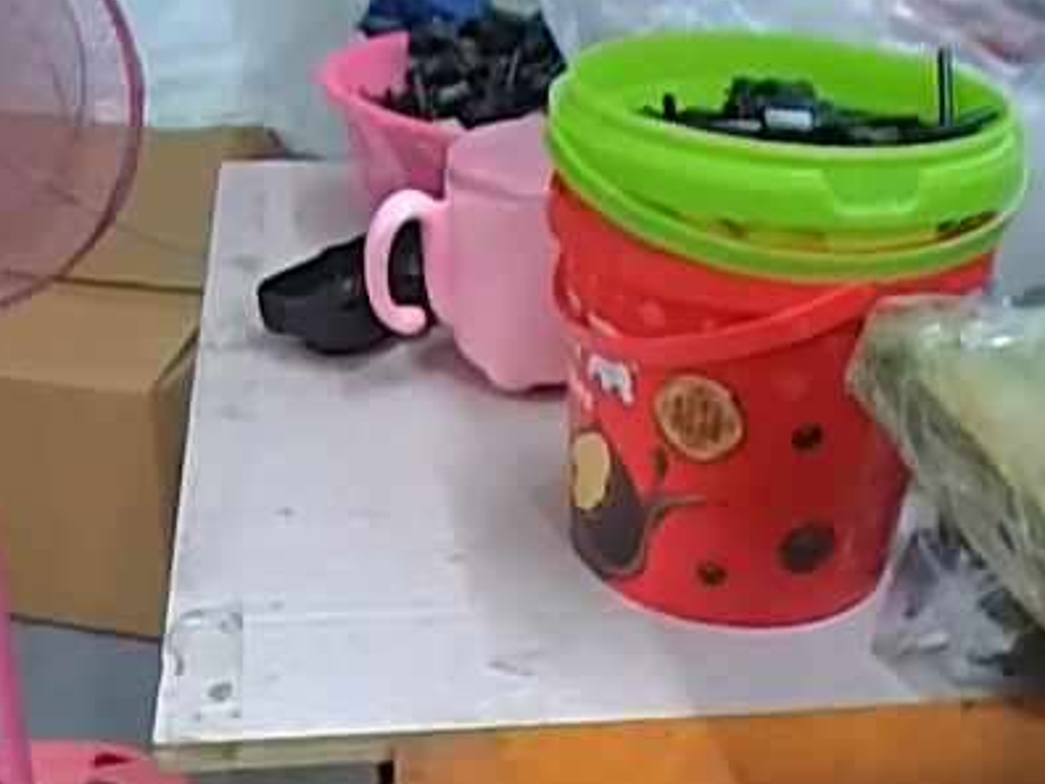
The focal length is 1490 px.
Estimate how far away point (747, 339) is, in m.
0.405
